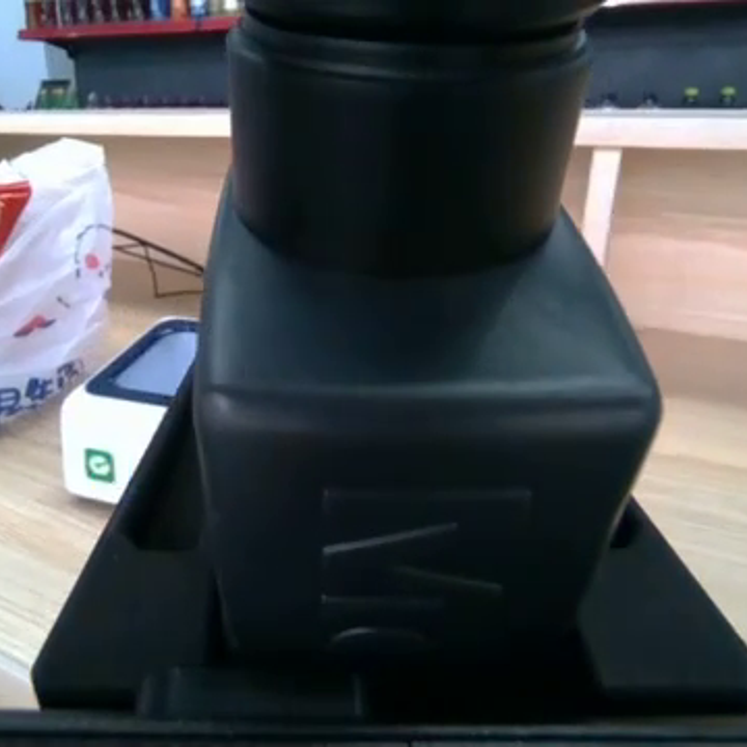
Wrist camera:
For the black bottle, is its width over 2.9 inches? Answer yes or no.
no
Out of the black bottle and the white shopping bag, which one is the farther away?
the white shopping bag
